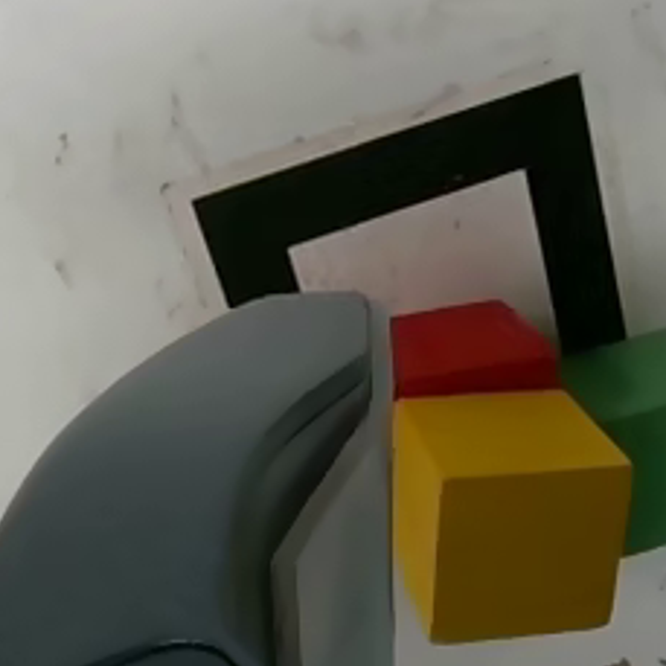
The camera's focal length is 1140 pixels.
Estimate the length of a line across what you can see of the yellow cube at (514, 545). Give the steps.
True size ≈ 5.2 cm
Opposite edges: (505, 393), (520, 634)
Apparent size = √((520 − 505)² + (634 − 393)²) = 241 px
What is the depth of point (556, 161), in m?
0.28
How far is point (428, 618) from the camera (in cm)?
23.1
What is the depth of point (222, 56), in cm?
25.2
